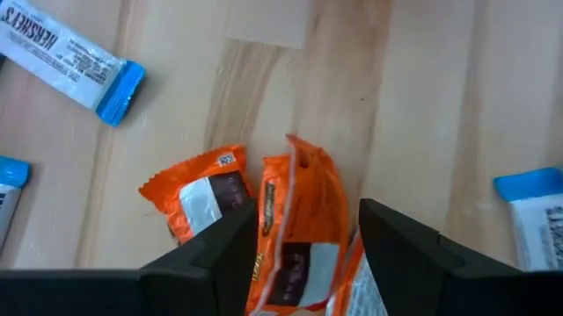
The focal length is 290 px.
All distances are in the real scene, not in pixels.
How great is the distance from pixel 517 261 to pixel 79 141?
234 millimetres

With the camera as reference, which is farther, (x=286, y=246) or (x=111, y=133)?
(x=111, y=133)

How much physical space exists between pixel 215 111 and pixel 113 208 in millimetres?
73

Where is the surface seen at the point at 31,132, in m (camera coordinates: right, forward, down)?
(-0.134, 0.150, -0.015)

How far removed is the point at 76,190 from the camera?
0.148 metres

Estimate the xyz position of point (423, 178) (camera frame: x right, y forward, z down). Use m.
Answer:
(0.072, 0.146, 0.009)

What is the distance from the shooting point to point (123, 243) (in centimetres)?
14.7

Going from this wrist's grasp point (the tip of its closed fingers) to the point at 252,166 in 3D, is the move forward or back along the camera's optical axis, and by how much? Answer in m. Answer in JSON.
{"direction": "forward", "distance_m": 0.038}

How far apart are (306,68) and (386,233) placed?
98mm

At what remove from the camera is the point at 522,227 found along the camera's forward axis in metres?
0.136

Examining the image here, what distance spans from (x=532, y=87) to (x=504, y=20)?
38mm

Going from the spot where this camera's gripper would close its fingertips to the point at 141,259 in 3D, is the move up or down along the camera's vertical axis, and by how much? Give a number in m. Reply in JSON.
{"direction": "down", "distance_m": 0.032}

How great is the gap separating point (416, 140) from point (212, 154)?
104 millimetres

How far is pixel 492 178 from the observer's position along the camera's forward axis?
0.145 m

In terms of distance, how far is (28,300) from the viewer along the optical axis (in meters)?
0.036

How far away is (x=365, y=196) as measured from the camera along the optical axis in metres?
0.146

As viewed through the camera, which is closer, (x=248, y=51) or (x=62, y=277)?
(x=62, y=277)

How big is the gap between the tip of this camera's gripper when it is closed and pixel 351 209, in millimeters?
44

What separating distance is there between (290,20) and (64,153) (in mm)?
139

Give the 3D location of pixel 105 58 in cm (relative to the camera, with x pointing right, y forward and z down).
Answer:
(-9.0, 14.3, -5.2)

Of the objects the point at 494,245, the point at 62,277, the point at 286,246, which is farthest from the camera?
the point at 494,245

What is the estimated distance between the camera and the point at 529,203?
13.7 centimetres

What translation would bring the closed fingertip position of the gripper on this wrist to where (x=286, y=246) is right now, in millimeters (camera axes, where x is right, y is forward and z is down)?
(-9, 8, 16)

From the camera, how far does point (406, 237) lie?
2.88 inches

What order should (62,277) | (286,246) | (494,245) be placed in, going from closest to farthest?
(62,277)
(286,246)
(494,245)

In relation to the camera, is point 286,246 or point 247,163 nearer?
point 286,246

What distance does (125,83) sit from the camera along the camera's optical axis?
144 mm
